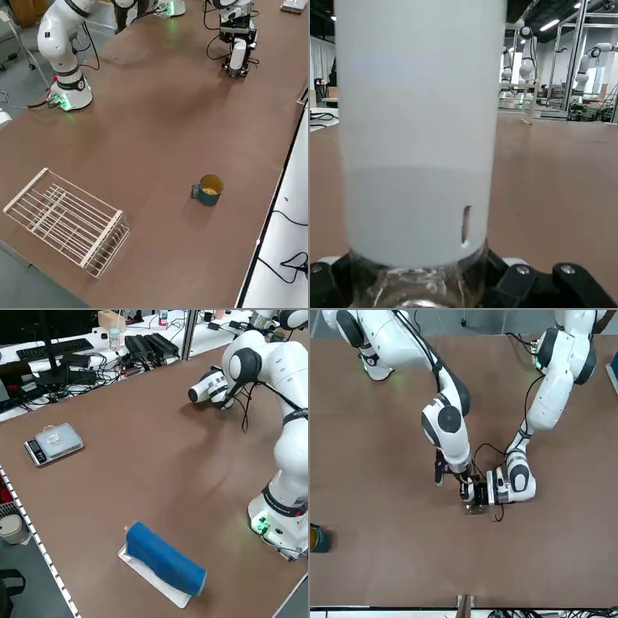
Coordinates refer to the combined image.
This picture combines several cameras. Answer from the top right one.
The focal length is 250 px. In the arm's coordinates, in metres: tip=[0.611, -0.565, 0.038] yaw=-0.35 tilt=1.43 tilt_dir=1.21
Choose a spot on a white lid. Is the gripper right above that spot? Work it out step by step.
White lid: at (419, 128)
Where the gripper would land: (425, 293)
Offset right in the image: about 0.000 m
Offset up in the image: about -0.062 m (measured parallel to the ground, though from here the point appears above the landing spot)
Image right, in the arm's axes = (cos(yaw), sin(yaw)) = (cos(-0.35), sin(-0.35)) = (0.939, -0.343)
Image up, in the arm's axes = (-sin(yaw), cos(yaw)) = (0.343, 0.939)
Move = offset right * image right + offset up * image up = 0.000 * (0.939, -0.343) + (-0.062) * (0.343, 0.939) = (-0.021, -0.058) m
Goal = tip + move = (0.611, -0.565) + (-0.021, -0.058) = (0.590, -0.623) m
Length of the move = sqrt((-0.021)^2 + (-0.058)^2) = 0.062 m
Lined up (within 0.02 m)? 0.062 >= 0.02, so no
